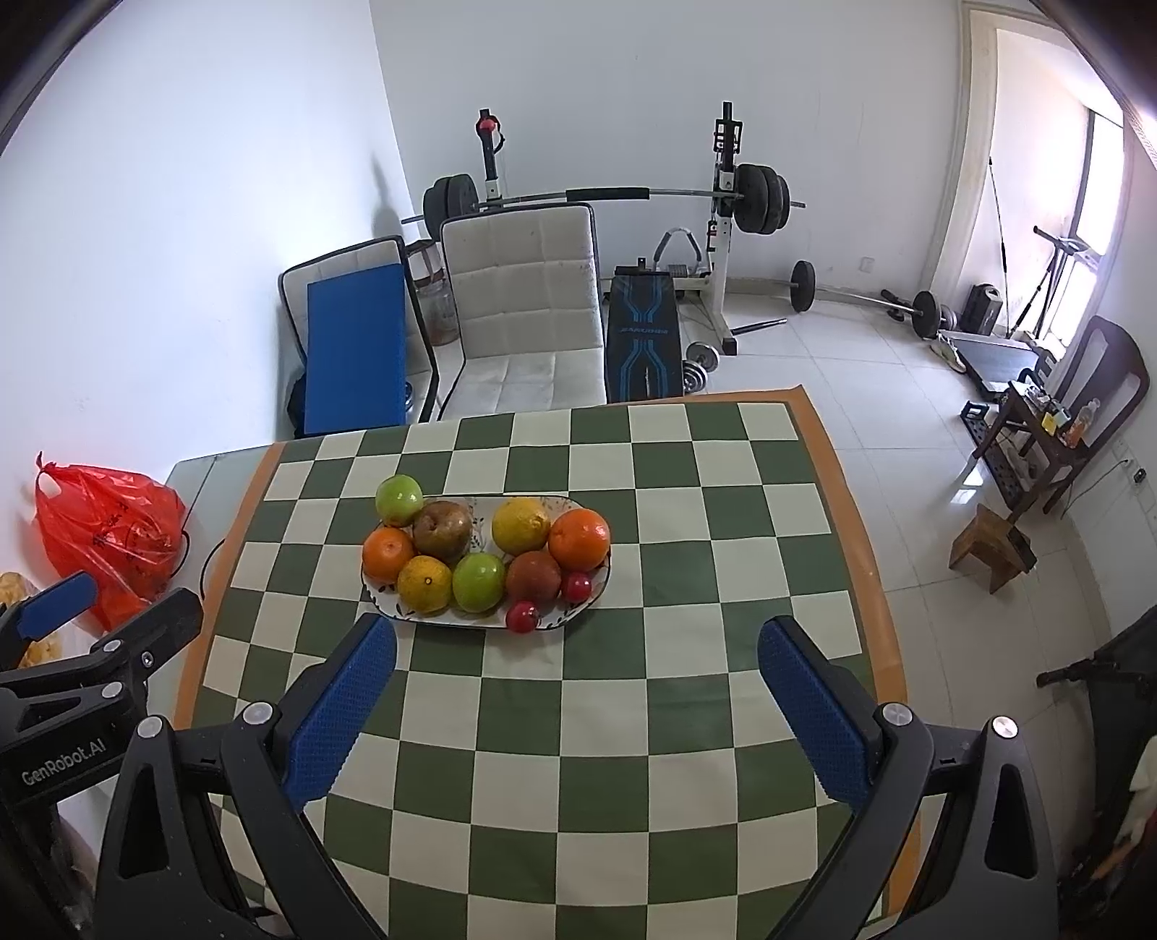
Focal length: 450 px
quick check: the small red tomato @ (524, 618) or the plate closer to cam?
small red tomato
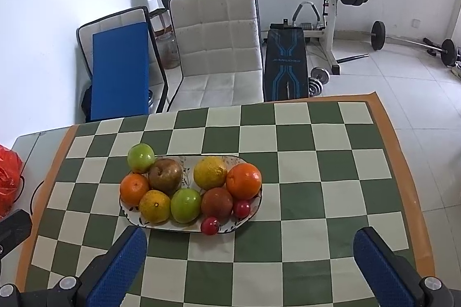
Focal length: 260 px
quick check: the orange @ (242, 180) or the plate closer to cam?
orange
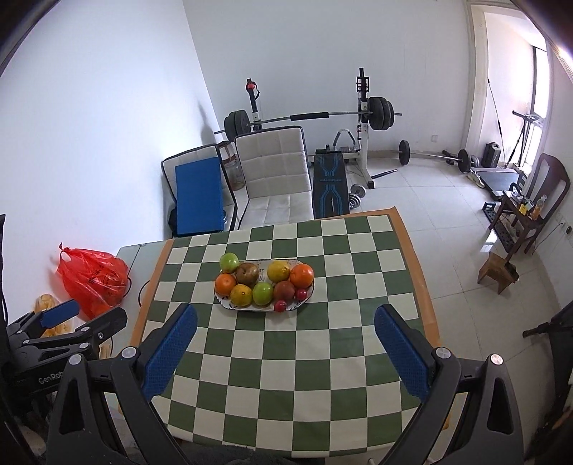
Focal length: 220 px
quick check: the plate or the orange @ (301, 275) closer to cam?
orange
